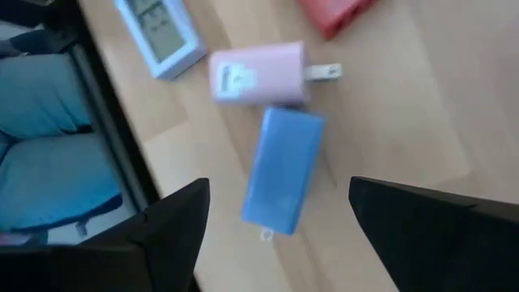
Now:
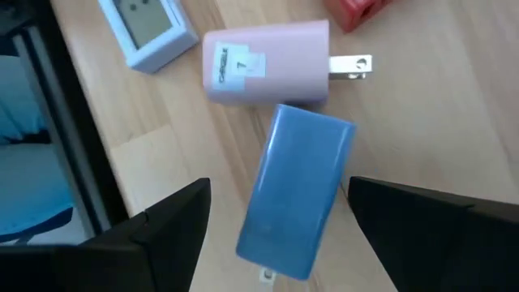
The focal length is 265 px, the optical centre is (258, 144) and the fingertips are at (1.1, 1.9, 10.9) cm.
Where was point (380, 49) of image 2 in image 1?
[355, 53]
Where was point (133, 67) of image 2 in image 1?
[156, 78]
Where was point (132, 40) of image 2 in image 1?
[155, 55]
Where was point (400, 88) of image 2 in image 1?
[371, 84]
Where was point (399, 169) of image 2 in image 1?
[372, 153]
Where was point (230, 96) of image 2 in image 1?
[231, 101]
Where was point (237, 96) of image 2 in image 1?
[236, 101]
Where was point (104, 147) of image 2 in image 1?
[137, 141]
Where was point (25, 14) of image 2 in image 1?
[70, 34]
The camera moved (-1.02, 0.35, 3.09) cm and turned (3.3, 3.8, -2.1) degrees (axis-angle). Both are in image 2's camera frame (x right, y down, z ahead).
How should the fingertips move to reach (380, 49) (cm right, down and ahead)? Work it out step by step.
In image 1: (355, 53)
Lens distortion: small
With the camera's turn undone = (355, 53) rotated by (-3.3, -3.8, 2.1) degrees = (337, 75)
Shift in x = 337 - 380 = -43 px
Pixels from centre = 337 - 258 = 79 px
Depth = (focal length * move right - pixels from centre * move ahead) / shift = (265 * (-1.02) - 79 * 3.09) / (-43) = (-270.3 - 244.11) / (-43) = -514.41 / (-43) = 12.0 cm
Right of the camera = (x - centre x) * depth / focal length = (380 - 258) * 12.0 / 265 = 5.5 cm
Down from the camera = (y - centre y) * depth / focal length = (49 - 144) * 12.0 / 265 = -4.3 cm
From the fingertips = (right, down, depth) - fingertips = (5.5, -4.3, 12.0) - (1.1, 1.9, 10.9) = (4.4, -6.2, 1.1) cm
Between the fingers? no
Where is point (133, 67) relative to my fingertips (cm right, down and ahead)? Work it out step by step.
In image 1: (156, 78)
Lens distortion: small
With the camera's turn undone = (156, 78) rotated by (-3.3, -3.8, 2.1) degrees = (139, 88)
Shift in y = 88 - 67 = 21 px
Pixels from centre = 88 - 144 = -56 px
Depth = (focal length * move down - pixels from centre * move ahead) / shift = (265 * 0.35 - (-56) * 3.09) / 21 = (92.75 - (-173.04)) / 21 = 265.79 / 21 = 12.7 cm
Right of the camera = (x - centre x) * depth / focal length = (133 - 258) * 12.7 / 265 = -6.0 cm
Down from the camera = (y - centre y) * depth / focal length = (67 - 144) * 12.7 / 265 = -3.7 cm
From the fingertips = (right, down, depth) - fingertips = (-6.0, -3.7, 12.7) - (1.1, 1.9, 10.9) = (-7.1, -5.6, 1.8) cm
Between the fingers? no
